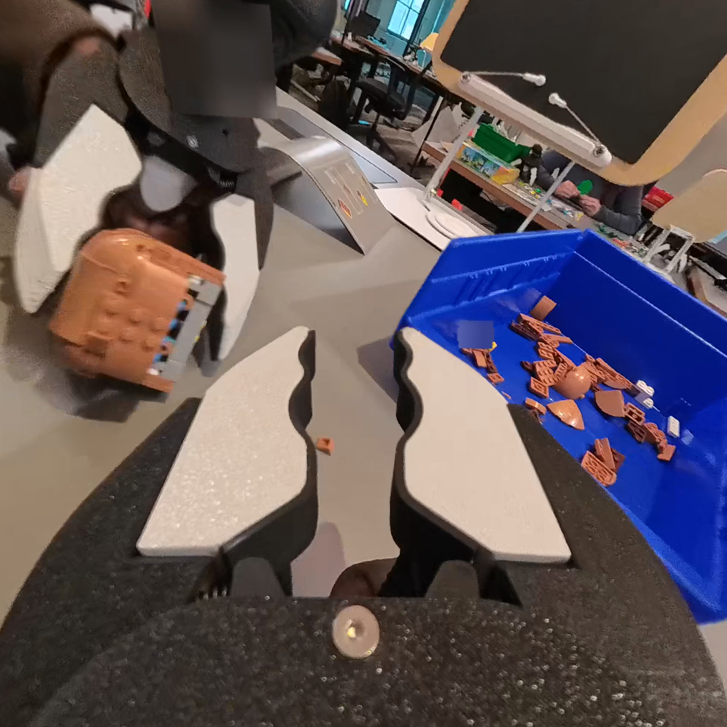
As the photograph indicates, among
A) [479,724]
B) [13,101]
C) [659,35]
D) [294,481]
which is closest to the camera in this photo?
[479,724]

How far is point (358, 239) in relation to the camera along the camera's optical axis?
1.314ft

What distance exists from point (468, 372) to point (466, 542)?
50 millimetres

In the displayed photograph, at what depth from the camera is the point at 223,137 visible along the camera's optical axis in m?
0.20

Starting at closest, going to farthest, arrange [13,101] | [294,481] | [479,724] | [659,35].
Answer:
[479,724] → [294,481] → [13,101] → [659,35]

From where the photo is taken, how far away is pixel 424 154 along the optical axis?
4327 mm

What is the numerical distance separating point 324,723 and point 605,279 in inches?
18.25

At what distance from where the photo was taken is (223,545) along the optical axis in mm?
63

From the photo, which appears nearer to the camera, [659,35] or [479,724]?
[479,724]

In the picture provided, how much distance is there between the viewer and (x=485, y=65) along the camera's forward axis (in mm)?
499

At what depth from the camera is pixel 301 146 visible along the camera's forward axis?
40.1cm

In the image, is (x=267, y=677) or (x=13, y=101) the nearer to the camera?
(x=267, y=677)

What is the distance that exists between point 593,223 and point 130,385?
2.16 metres

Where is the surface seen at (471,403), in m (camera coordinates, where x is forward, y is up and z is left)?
(0.095, -0.010, -0.026)

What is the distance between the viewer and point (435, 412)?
9.2 centimetres

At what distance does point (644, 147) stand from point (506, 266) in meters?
0.31

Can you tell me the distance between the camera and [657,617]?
0.06 m

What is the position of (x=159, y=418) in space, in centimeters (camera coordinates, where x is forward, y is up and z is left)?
(19.0, -2.6, 10.0)

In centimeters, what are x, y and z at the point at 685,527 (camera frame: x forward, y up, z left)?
(24.2, -9.8, -19.2)

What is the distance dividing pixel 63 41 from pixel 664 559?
0.40m

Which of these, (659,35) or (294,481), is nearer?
(294,481)

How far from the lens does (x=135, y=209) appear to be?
0.21m

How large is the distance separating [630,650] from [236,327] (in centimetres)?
19.8
